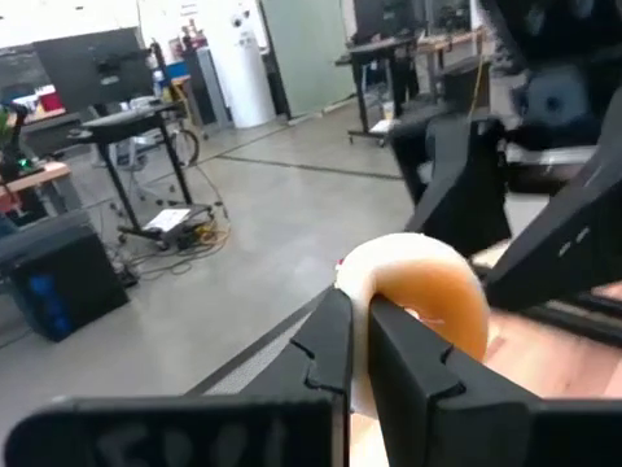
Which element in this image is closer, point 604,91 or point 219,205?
point 604,91

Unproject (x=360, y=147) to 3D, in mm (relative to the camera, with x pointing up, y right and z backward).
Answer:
(915, 532, -4454)

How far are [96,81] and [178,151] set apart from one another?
95.1 centimetres

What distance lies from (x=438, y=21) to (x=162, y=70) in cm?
256.4

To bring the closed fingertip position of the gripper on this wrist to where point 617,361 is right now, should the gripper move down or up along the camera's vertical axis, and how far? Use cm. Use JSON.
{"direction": "down", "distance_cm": 12.7}

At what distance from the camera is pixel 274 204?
3.475 metres

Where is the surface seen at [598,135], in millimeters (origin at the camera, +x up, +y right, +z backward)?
(37, 107, -152)

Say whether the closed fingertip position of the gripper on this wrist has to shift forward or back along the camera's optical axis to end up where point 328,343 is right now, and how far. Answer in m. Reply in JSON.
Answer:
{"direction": "back", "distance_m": 0.034}

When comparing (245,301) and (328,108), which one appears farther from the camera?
(328,108)

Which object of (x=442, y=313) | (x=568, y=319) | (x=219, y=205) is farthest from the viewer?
(x=219, y=205)

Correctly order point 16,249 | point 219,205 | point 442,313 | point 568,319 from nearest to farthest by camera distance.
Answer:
point 442,313, point 568,319, point 16,249, point 219,205

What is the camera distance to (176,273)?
2.756m

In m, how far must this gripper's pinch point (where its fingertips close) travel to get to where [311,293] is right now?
2.131

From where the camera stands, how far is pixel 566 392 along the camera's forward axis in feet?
1.460

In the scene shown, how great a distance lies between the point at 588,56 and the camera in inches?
6.00

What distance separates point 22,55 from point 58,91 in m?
1.843

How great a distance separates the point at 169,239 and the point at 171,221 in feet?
0.523

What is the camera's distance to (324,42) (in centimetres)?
528.3

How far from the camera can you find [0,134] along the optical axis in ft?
7.672

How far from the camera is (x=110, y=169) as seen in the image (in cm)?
293.3

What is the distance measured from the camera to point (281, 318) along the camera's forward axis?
208.4cm

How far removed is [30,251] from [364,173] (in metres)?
2.538

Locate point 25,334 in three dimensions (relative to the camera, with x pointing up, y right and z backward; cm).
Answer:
(-58.4, -166.0, -246.7)

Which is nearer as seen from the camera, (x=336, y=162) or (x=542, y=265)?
(x=542, y=265)

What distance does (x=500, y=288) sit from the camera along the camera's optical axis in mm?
107

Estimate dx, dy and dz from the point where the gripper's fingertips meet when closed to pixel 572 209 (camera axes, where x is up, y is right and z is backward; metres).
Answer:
(0.026, 0.056, 0.000)

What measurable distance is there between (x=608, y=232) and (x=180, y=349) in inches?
83.41
